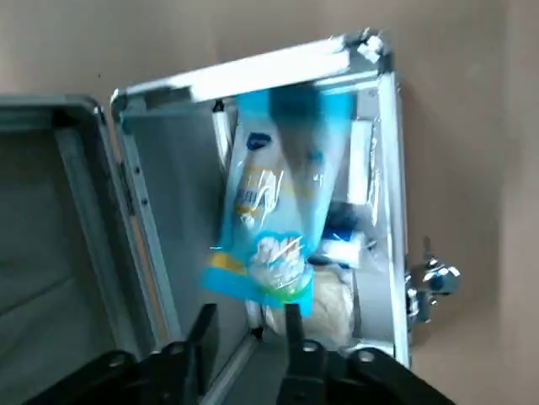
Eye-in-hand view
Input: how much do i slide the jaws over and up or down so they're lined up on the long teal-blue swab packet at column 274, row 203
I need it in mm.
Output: right 11 mm, up 41 mm
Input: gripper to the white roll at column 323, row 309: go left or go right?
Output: right
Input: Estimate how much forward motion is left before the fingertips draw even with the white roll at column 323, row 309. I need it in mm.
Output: 128 mm
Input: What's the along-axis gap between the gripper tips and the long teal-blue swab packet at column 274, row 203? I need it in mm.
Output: 120 mm
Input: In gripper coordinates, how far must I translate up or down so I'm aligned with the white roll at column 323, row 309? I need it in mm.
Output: down 54 mm
